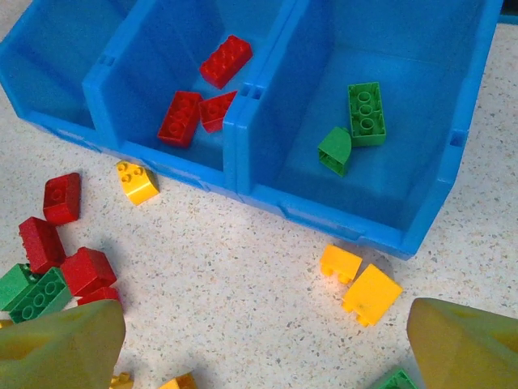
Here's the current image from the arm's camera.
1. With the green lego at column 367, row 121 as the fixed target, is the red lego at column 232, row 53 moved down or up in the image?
down
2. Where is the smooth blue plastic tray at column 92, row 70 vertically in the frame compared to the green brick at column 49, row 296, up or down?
up
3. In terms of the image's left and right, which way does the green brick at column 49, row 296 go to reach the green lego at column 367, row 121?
right
